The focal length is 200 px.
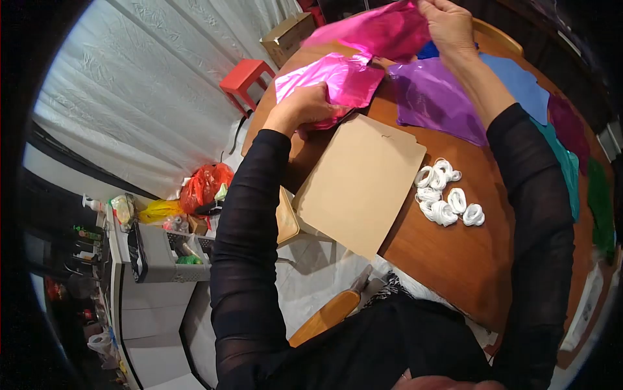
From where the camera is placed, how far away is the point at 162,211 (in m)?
1.121

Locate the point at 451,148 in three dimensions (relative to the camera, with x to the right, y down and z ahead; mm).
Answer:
(206, -83, 274)

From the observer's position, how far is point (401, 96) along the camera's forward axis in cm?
31.4

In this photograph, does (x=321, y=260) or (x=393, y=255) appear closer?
(x=393, y=255)

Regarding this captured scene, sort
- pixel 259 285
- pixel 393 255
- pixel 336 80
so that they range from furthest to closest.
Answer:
pixel 336 80, pixel 393 255, pixel 259 285

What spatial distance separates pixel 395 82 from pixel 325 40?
0.158 m

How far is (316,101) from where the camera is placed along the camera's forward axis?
0.273m

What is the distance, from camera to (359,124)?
0.303 metres

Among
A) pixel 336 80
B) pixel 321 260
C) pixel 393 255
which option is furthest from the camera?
pixel 321 260

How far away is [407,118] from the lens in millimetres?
298

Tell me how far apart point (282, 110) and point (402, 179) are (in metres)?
0.187

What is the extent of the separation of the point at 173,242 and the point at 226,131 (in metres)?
0.968

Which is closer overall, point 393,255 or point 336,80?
point 393,255

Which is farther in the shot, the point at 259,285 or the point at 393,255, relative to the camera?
the point at 393,255

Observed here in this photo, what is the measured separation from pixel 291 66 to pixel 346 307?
0.606 meters

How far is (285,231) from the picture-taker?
0.675 metres

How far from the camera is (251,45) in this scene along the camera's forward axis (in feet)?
3.700

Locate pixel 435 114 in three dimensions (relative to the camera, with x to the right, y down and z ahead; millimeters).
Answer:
(191, -148, 289)

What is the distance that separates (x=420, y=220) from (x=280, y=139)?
0.738ft

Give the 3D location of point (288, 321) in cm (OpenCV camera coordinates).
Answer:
(-23.8, 76.5, 105.3)

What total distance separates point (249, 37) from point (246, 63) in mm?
281

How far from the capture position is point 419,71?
0.318m

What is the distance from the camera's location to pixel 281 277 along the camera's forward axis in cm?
114.4
